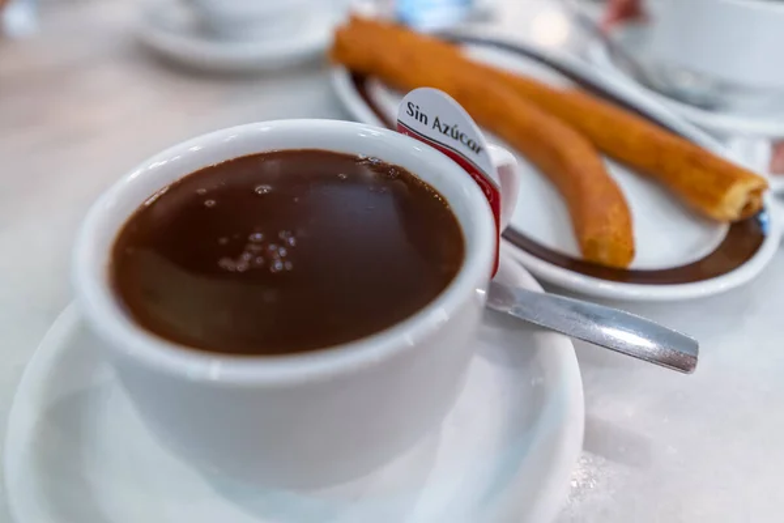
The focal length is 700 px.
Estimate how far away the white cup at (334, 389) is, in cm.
14.2
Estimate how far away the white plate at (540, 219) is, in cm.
25.6
